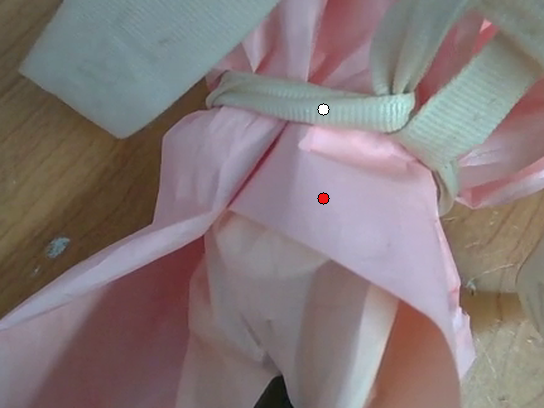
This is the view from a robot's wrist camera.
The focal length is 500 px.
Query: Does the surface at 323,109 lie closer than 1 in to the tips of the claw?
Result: nope
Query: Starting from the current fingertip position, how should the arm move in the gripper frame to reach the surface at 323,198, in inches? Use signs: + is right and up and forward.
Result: 0.0, 1.8, -0.3
